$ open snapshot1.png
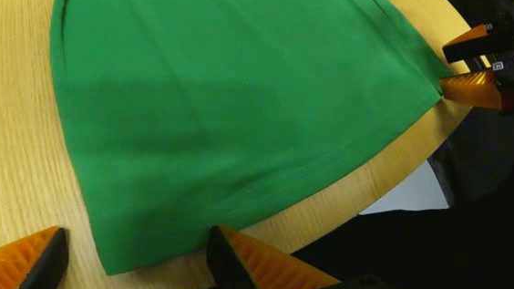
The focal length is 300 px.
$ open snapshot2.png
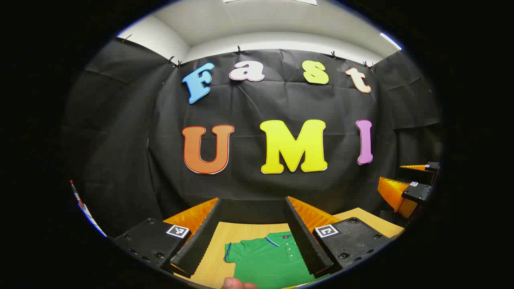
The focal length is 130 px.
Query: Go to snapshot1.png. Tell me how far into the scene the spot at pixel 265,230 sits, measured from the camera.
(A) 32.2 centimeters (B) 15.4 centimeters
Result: B
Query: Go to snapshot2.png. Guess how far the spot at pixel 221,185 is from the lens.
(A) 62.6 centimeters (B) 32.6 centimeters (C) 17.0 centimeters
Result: A
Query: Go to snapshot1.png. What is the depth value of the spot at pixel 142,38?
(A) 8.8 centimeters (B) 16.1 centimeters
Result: B
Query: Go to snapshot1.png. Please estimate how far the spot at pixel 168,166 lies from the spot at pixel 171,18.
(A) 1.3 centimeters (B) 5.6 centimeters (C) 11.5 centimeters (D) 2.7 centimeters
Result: C
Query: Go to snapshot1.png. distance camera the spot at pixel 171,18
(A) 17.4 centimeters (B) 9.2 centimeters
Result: A
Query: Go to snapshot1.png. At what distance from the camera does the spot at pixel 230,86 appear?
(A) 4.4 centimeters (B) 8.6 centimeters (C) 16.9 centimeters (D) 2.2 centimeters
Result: C
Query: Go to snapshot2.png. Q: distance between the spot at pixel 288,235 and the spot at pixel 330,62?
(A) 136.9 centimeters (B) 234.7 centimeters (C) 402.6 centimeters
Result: A
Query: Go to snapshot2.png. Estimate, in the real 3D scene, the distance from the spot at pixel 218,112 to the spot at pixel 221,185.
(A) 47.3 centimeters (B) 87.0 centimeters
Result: A
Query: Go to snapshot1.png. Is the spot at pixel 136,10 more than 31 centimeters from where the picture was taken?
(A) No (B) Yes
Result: A
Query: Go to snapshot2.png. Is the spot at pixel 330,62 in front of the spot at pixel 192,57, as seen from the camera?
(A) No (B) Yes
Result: B
